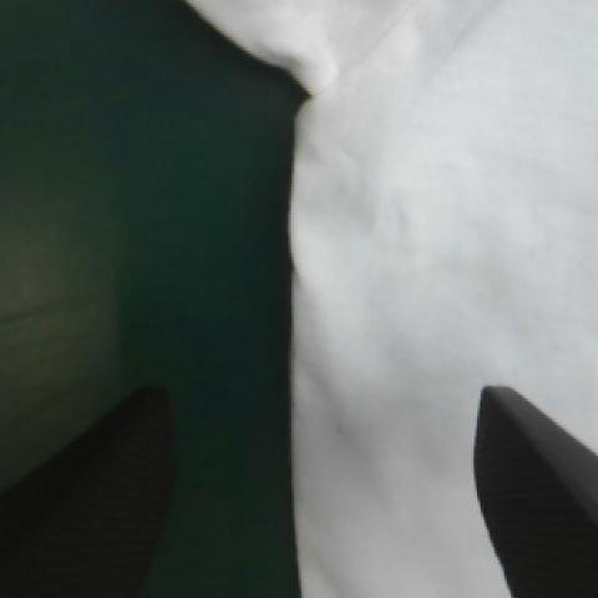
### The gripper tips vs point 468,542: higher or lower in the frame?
Higher.

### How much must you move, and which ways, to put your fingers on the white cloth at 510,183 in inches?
1.6 in right; 1.6 in up; 1.4 in forward.

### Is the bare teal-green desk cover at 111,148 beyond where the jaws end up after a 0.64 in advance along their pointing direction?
Yes.

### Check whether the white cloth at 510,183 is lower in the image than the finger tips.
No.

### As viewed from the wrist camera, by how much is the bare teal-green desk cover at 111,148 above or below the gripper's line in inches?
1.9 in up.

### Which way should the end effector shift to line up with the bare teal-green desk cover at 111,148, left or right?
Left.

